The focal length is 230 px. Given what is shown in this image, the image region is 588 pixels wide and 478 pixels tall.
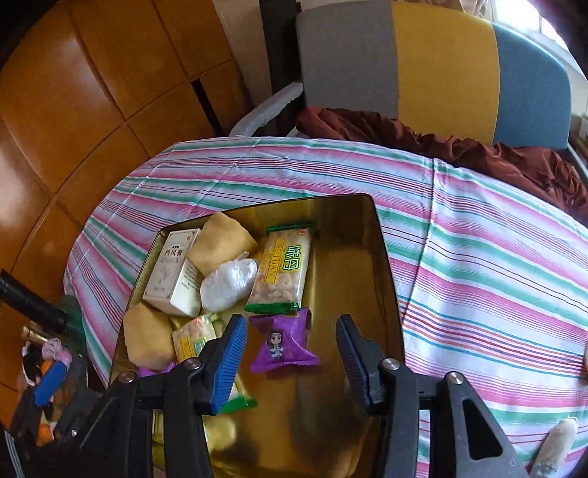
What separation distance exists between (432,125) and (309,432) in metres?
0.907

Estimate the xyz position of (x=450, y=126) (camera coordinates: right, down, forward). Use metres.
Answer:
(0.552, -0.414, 0.606)

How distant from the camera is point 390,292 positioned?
0.160 metres

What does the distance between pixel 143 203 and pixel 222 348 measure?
50.8 centimetres

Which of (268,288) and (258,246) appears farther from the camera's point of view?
(258,246)

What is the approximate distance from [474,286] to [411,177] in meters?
0.178

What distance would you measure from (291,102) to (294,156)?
634 millimetres

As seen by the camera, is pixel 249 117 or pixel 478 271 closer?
pixel 478 271

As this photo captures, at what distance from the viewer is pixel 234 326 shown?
0.346ft

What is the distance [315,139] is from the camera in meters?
0.410

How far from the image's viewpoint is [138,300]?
22.1 cm

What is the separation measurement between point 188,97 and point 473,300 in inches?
46.86

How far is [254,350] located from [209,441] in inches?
4.41

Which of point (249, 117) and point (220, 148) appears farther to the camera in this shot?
point (249, 117)

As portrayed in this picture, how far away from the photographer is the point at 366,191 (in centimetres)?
29.4

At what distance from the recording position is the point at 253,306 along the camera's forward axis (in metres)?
0.212

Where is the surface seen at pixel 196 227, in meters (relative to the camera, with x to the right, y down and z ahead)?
(-0.121, -0.016, 0.268)

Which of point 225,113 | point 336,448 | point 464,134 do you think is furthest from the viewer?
point 225,113

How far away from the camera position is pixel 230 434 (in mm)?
150

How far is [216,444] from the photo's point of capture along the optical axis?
14.4cm

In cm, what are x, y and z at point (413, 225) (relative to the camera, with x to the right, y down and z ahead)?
(14.0, -1.8, 24.3)

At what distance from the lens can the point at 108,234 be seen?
1.406ft

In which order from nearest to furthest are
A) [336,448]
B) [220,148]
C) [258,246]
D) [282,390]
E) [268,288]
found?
[336,448], [282,390], [268,288], [258,246], [220,148]
